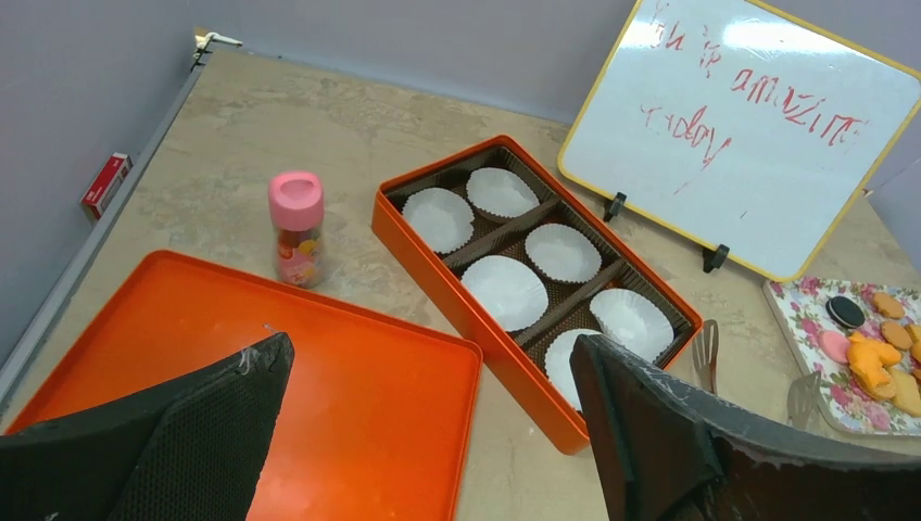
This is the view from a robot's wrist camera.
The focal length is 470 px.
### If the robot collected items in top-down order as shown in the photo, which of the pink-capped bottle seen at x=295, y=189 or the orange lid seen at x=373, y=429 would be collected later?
the orange lid

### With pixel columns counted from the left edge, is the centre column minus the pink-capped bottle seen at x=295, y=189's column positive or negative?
positive

